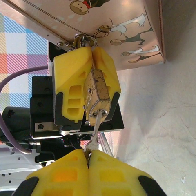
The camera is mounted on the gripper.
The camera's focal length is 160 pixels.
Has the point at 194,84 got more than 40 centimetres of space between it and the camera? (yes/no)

no

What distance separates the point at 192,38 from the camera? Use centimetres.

Looks like 17.7 centimetres.

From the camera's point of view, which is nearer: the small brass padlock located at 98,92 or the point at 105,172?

The point at 105,172, I think.

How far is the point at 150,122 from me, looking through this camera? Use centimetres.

Its depth is about 26.7 centimetres.

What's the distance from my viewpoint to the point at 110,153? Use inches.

21.4 inches, roughly.

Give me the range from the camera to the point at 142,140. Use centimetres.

Looks like 29.9 centimetres.

